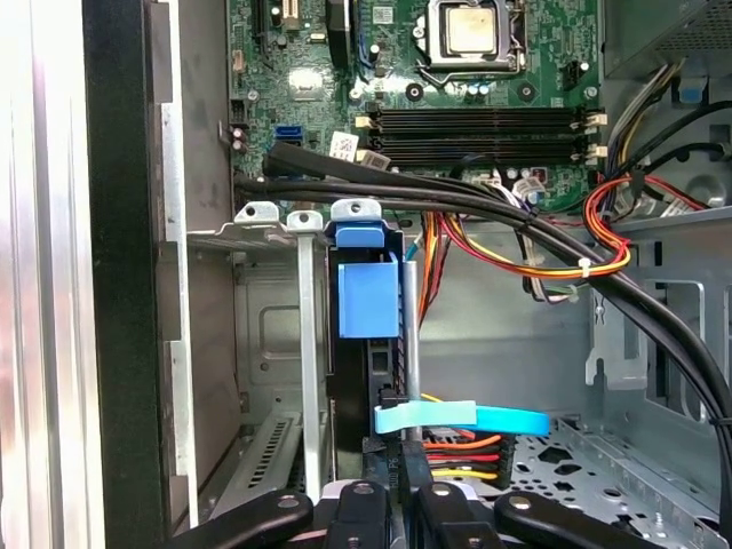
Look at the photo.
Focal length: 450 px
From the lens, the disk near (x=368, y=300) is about 15.7 cm away.
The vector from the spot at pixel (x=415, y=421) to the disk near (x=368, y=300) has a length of 4.4 cm.
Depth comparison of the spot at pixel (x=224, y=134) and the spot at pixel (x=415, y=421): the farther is the spot at pixel (x=224, y=134).
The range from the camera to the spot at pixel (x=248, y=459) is 23.5 cm.
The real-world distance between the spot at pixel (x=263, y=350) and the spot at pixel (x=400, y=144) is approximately 16.5 cm.
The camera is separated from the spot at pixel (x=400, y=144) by 29.1 cm.
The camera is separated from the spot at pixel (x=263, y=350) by 31.0 cm.
